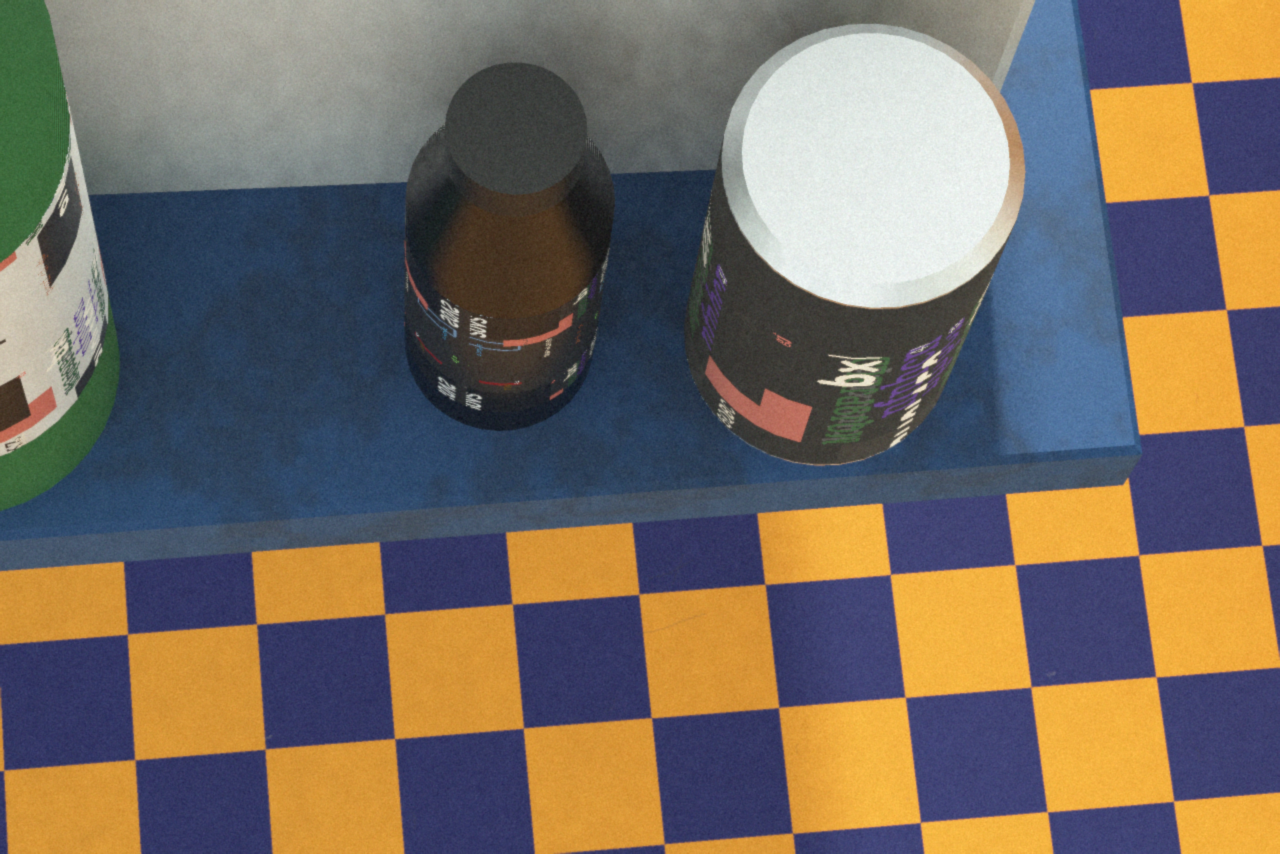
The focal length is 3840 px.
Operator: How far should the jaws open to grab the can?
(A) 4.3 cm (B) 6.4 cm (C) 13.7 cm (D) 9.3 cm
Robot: (B)
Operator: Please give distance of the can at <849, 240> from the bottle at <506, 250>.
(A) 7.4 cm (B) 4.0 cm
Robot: (A)
